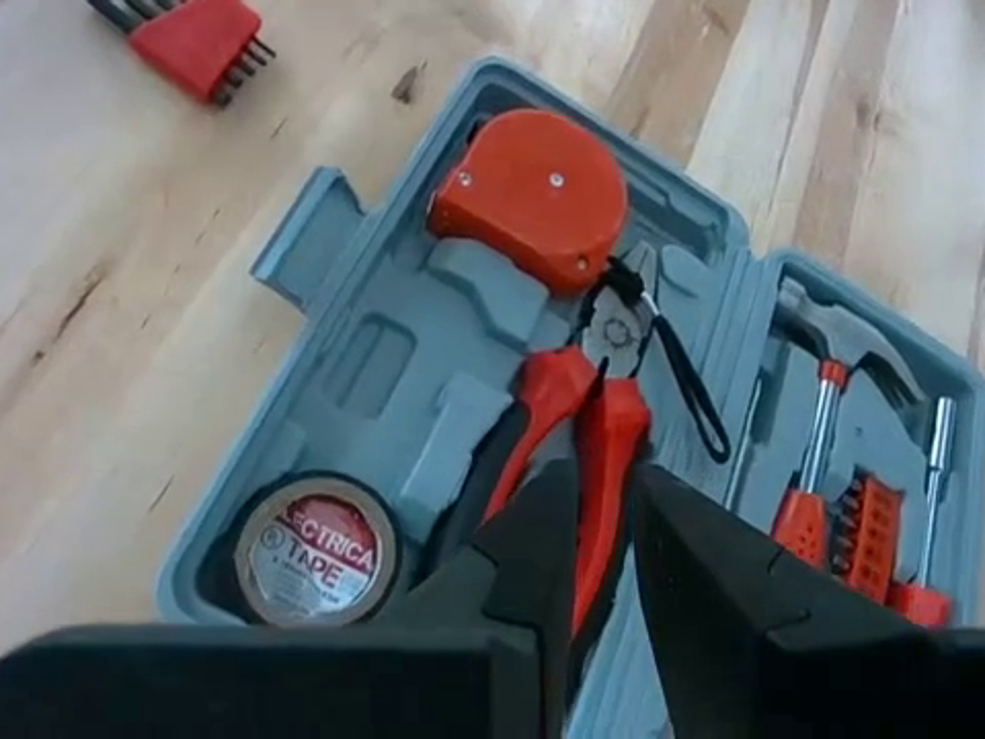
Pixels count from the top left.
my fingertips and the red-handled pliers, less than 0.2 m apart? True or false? True.
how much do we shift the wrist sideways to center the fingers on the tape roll 0.072 m left.
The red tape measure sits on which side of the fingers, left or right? Left.
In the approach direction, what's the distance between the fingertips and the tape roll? 0.056 m.
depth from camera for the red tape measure 0.223 m.
